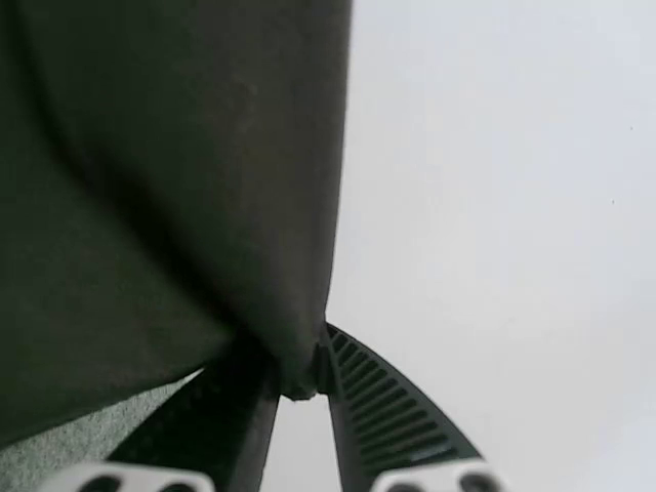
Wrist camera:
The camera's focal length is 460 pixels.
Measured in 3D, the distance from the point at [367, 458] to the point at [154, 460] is 3.6 cm.
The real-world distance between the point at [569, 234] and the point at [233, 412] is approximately 26.4 cm.
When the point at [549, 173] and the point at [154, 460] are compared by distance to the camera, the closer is the point at [154, 460].
